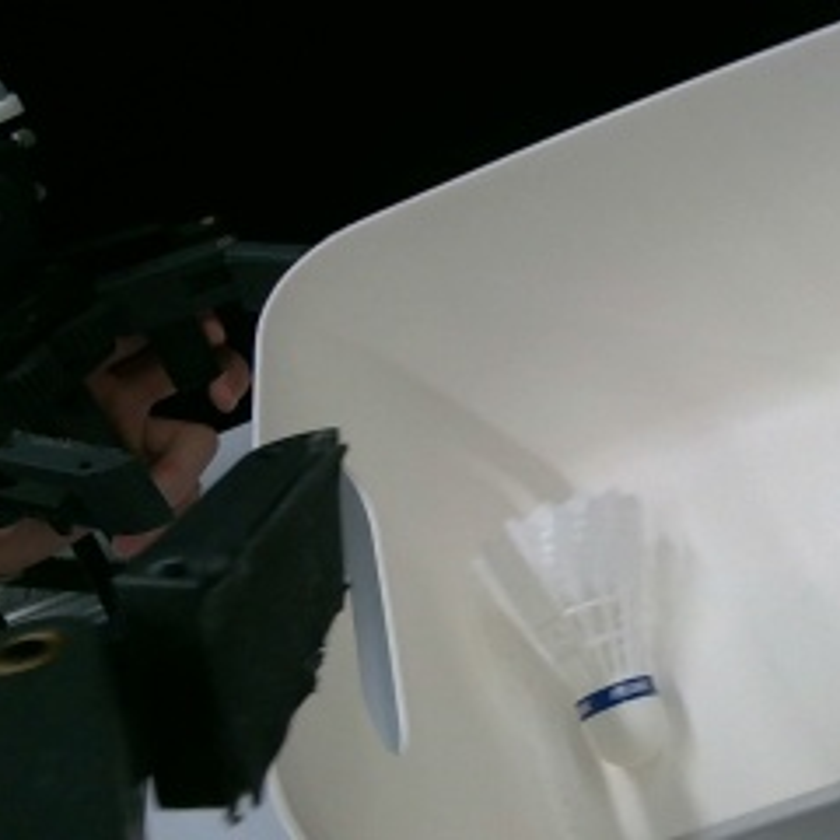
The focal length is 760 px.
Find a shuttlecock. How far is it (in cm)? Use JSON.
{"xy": [565, 575], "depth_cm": 28.6}
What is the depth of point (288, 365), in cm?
20.4
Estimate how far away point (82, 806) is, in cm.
4.8
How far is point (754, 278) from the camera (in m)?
0.270
